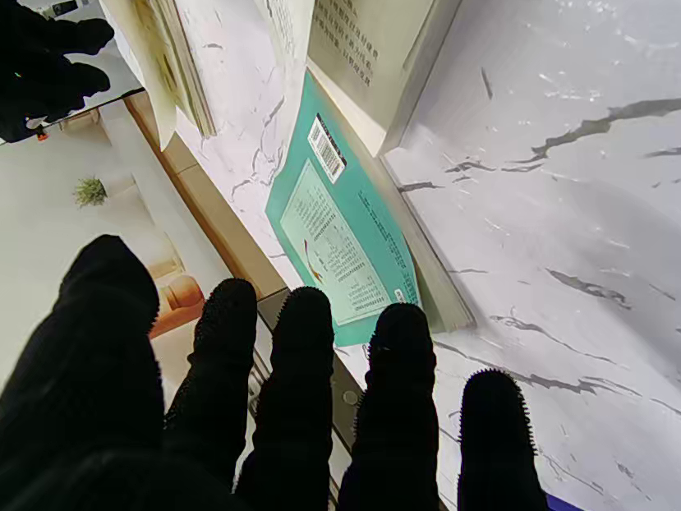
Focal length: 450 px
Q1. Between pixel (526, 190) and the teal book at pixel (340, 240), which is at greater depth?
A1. The teal book at pixel (340, 240).

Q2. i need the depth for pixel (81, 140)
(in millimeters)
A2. Around 987 millimeters.

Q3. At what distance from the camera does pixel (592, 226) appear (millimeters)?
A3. Around 137 millimeters.

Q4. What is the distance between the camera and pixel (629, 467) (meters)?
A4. Around 0.167 meters.

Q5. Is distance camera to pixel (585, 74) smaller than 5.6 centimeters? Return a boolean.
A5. False

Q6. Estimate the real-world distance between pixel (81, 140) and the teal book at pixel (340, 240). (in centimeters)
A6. Around 95.8 centimeters.

